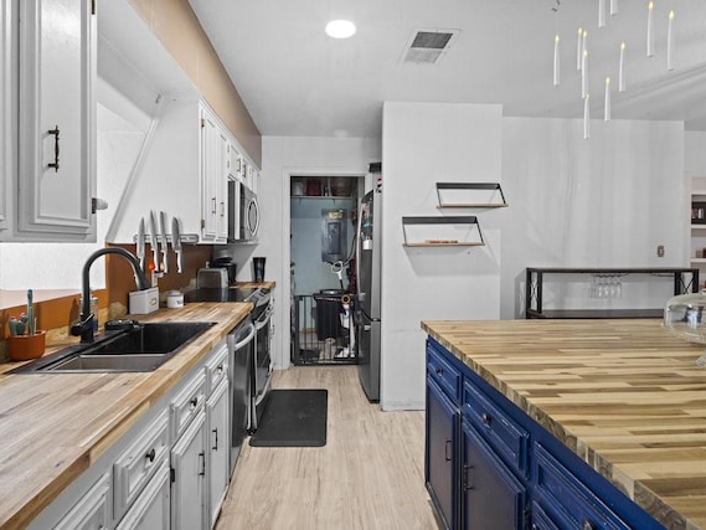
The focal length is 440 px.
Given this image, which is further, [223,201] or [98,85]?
[223,201]

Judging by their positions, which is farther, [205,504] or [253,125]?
[253,125]

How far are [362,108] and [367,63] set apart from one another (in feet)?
3.10

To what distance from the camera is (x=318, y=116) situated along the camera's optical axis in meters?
4.20

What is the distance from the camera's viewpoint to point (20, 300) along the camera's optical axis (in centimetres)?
163

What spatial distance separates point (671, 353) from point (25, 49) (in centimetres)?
221

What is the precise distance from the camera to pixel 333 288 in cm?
689

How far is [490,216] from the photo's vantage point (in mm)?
3967

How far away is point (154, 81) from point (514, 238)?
3547 mm

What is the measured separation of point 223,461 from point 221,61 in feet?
8.35

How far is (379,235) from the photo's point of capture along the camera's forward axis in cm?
392

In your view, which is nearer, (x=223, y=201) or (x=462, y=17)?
(x=462, y=17)

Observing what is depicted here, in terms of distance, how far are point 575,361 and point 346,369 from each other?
12.1 ft

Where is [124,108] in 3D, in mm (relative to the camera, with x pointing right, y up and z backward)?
(-1169, 800, -2203)

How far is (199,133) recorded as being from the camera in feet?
8.35

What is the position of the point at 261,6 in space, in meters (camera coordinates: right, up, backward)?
(-0.49, 1.38, -2.33)

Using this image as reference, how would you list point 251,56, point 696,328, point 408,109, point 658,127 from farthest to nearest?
point 658,127 > point 408,109 > point 251,56 > point 696,328

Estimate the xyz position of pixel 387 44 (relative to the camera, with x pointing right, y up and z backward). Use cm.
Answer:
(22, 139, -277)

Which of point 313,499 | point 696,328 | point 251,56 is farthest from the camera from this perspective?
point 251,56

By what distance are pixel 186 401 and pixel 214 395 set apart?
456 millimetres

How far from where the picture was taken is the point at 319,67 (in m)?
3.12

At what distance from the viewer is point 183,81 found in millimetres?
2296

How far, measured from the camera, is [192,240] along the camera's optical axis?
260cm
